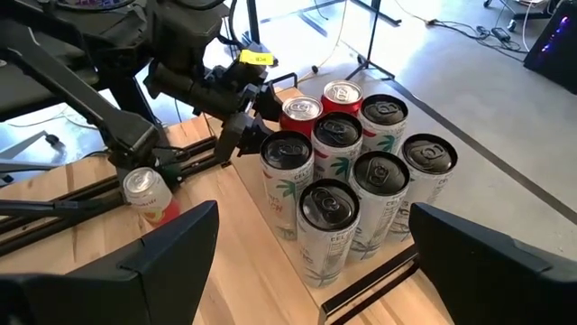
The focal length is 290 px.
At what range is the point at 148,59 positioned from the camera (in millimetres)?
359

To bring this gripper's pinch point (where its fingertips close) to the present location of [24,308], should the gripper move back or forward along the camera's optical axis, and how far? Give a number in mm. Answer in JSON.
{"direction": "back", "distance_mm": 73}

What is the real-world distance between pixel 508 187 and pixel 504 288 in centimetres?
195.8

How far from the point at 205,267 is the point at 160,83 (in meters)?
0.339

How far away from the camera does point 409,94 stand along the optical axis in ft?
7.184

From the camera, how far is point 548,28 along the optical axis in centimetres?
215.9

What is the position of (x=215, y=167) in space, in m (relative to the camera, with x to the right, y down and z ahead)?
(-0.182, 0.011, 0.678)

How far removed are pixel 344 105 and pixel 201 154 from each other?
0.419 m

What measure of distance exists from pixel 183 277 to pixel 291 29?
309.9 centimetres

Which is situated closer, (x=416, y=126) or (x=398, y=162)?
(x=398, y=162)

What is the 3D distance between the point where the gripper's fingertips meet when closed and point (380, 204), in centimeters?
17.7

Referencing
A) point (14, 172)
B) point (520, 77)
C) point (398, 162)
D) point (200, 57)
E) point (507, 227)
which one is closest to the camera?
point (398, 162)

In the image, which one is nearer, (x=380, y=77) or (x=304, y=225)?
(x=304, y=225)

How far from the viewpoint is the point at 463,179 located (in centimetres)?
168.2

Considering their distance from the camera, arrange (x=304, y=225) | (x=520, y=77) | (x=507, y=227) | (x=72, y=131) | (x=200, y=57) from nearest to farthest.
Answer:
(x=304, y=225)
(x=200, y=57)
(x=507, y=227)
(x=72, y=131)
(x=520, y=77)

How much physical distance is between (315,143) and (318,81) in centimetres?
208.8

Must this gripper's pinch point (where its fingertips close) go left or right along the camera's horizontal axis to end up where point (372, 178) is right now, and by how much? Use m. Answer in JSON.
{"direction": "right", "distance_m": 0.064}

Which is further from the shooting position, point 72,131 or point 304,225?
point 72,131

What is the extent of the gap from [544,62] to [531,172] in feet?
3.732

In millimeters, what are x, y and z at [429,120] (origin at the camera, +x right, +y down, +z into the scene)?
(929, -289, 2004)

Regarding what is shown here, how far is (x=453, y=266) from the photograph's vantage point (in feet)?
0.275

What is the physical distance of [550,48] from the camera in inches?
85.88

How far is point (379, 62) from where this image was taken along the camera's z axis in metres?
2.478

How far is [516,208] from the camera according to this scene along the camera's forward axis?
5.103 ft

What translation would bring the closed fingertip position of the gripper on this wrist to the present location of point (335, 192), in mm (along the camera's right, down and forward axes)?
(27, 9, 159)

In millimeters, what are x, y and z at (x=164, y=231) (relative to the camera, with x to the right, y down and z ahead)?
(-35, 18, 78)

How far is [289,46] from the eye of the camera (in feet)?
8.714
